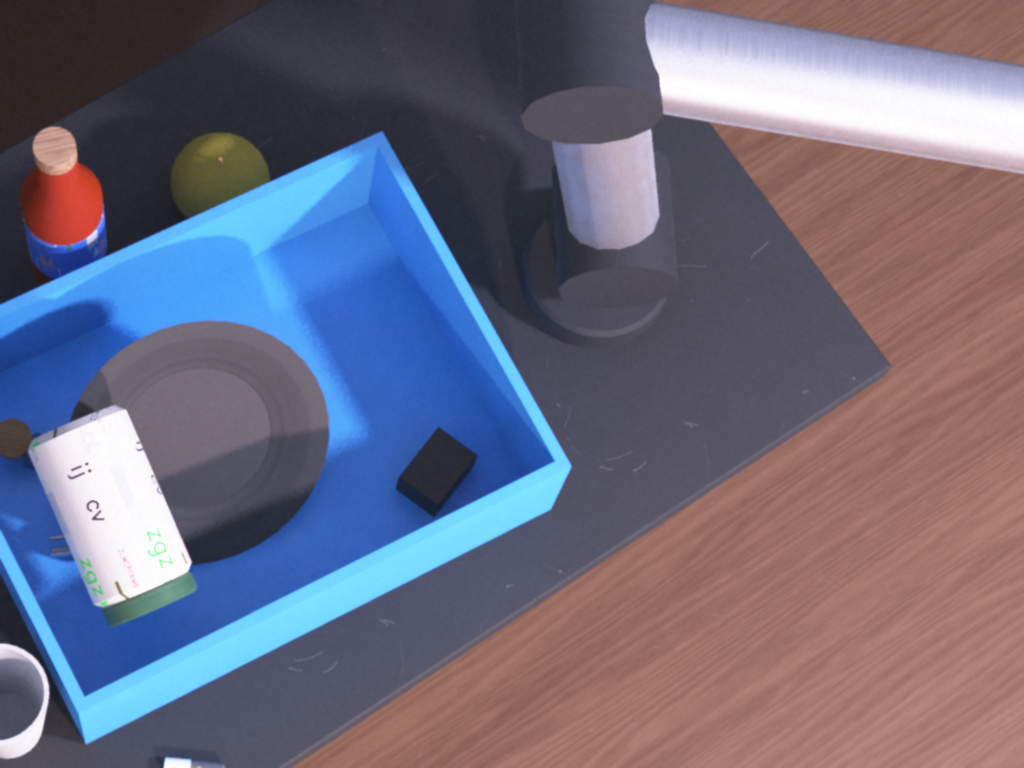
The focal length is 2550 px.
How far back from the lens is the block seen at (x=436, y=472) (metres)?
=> 1.96 m
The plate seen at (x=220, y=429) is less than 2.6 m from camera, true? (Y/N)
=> Y
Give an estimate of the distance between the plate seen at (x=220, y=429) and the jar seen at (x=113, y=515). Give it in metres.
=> 0.15 m
